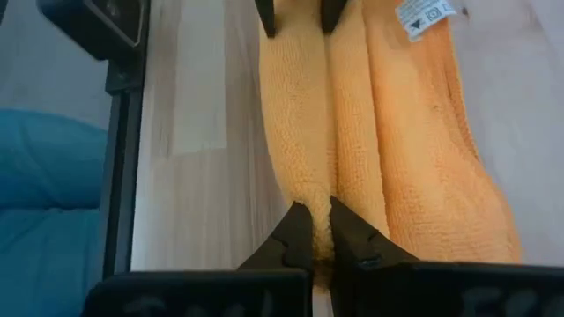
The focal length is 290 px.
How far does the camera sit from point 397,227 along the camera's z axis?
12.8cm

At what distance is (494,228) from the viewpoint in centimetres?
12.3

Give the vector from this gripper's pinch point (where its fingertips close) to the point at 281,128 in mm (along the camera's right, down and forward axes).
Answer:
(-11, -32, 18)

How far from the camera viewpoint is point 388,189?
13.4 centimetres

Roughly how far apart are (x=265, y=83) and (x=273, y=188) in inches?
2.11

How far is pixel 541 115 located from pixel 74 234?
18.75 inches

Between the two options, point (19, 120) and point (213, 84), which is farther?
point (19, 120)

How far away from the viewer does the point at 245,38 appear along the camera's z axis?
0.182 metres

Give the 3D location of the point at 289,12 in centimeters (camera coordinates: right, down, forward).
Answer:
(0.3, -7.9, 15.4)

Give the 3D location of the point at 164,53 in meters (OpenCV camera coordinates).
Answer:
(-0.079, -0.070, 0.188)

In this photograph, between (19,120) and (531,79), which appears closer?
(531,79)

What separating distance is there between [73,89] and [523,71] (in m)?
1.103

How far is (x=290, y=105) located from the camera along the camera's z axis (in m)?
0.132

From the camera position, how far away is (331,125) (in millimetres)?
136

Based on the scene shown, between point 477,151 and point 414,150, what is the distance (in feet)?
0.105

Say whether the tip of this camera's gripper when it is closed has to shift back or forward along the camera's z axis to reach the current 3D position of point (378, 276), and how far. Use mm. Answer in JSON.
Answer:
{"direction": "back", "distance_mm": 56}

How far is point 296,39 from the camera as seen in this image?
0.487 feet

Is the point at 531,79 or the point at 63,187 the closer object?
the point at 531,79

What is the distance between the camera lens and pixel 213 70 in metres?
0.178

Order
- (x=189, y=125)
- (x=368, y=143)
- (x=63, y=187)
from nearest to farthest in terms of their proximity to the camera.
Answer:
(x=368, y=143) → (x=189, y=125) → (x=63, y=187)

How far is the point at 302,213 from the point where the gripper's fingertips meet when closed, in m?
0.020

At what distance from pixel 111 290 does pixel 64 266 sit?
422 millimetres

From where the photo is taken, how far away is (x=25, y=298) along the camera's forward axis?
344 millimetres

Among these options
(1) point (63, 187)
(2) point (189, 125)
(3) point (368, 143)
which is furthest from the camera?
(1) point (63, 187)

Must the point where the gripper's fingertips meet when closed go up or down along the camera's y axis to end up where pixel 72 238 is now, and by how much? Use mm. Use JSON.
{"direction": "down", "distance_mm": 83}

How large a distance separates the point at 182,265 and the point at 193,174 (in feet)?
0.155

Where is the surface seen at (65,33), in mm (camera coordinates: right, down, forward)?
(-119, -69, 155)
